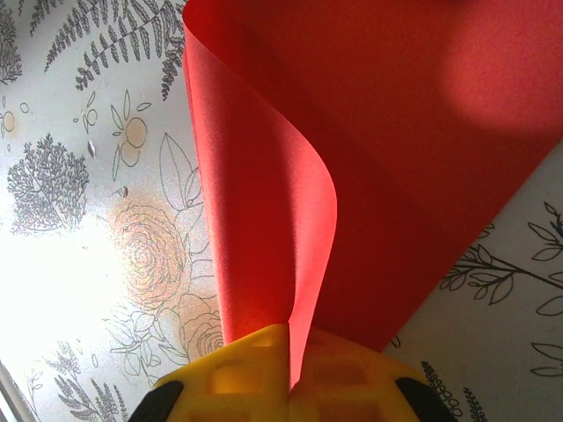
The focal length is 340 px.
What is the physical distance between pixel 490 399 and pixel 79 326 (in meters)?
0.147

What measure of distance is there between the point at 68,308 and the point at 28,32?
118 mm

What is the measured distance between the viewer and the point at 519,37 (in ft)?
0.225

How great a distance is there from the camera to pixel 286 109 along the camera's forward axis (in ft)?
0.300

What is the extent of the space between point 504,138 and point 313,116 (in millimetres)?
43

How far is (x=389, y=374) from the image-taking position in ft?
0.212

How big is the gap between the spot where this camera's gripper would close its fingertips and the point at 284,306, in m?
0.010

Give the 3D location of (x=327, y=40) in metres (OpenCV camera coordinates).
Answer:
(0.011, -0.043, 0.085)

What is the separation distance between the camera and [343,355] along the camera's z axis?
0.072m

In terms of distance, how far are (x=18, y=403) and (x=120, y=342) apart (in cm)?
8.7

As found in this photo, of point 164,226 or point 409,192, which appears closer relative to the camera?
point 409,192

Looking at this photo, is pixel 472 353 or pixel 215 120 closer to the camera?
pixel 472 353

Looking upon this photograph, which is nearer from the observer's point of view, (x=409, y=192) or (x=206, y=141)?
(x=409, y=192)

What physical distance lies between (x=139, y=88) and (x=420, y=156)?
0.095m

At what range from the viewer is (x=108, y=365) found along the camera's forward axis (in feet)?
0.441

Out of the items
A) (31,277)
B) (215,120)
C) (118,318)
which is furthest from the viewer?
(31,277)

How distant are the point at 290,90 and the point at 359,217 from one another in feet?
0.125

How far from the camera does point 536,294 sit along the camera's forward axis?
0.072 m

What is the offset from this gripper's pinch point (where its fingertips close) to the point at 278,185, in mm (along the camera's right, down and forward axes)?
(-3, -43, 2)

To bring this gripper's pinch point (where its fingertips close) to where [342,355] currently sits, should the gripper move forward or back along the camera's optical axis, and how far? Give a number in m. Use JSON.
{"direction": "back", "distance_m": 0.021}

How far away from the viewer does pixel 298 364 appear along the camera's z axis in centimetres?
6.9

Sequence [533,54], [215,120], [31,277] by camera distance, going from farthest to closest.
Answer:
1. [31,277]
2. [215,120]
3. [533,54]

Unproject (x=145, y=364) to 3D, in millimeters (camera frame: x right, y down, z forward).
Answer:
(-51, 57, 125)

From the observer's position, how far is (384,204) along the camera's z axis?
0.272ft

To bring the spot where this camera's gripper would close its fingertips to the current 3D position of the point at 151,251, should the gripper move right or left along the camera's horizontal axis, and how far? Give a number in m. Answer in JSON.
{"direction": "left", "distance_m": 0.048}

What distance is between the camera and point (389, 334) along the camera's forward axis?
86 millimetres

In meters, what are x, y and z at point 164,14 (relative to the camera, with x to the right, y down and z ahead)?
(-0.039, -0.064, 0.111)
